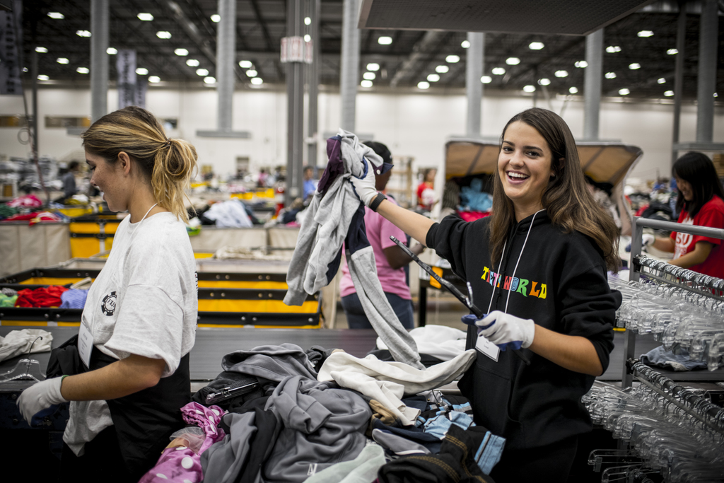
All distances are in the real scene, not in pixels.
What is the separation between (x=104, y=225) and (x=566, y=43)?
58.6 ft

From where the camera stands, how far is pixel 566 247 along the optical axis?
1.29 meters

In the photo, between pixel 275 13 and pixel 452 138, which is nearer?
pixel 452 138

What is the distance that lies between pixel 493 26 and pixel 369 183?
1.03 metres

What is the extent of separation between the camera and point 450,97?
24.4 metres

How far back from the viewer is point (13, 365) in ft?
6.73

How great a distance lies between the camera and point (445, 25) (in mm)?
2178

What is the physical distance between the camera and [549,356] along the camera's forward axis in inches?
48.2

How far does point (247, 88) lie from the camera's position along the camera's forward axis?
24.7 metres

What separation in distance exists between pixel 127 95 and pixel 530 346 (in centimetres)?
959

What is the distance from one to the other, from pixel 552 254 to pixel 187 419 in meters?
1.18

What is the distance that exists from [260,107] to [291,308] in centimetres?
2277

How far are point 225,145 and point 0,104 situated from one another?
9455 millimetres

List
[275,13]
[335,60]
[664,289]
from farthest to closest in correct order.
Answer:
[335,60] > [275,13] > [664,289]

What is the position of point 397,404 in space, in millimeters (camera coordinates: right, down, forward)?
(115, 522, 1517)

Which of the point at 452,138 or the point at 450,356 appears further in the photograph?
the point at 452,138

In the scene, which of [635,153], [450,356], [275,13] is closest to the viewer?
[450,356]

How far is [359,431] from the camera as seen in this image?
1.42 metres

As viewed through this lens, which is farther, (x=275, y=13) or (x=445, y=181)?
(x=275, y=13)

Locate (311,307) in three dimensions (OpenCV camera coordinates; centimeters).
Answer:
(-37, 49, 350)

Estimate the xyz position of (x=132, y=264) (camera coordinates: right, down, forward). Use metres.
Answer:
(-0.60, 0.06, 1.24)

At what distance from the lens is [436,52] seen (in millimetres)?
19250

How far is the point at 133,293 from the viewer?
120 centimetres
